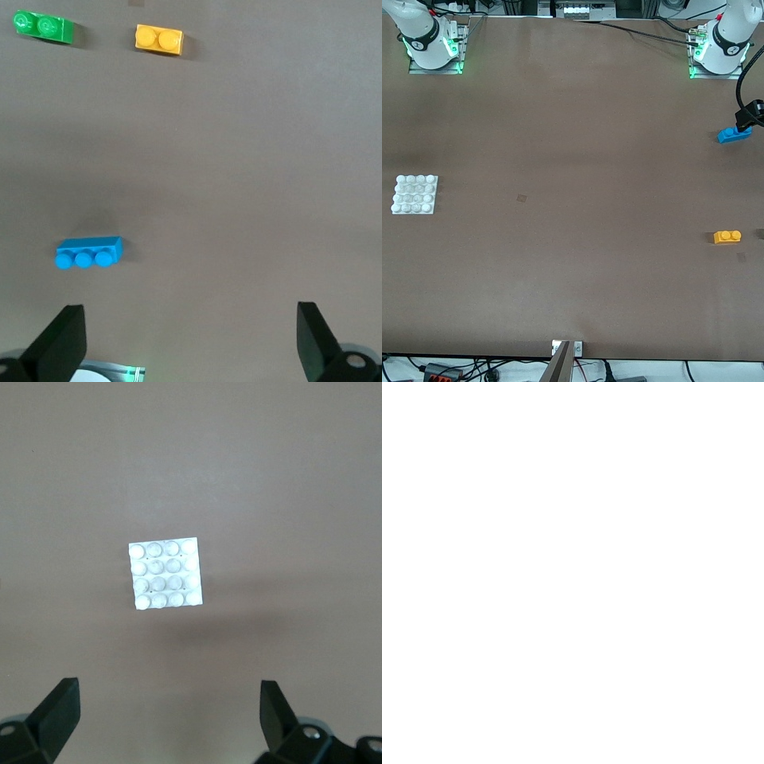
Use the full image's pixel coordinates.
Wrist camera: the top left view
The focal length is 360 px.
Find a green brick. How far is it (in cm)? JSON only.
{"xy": [43, 26], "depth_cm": 47.6}
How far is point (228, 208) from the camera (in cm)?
60.6
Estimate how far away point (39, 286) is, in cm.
63.4
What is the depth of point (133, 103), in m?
0.558
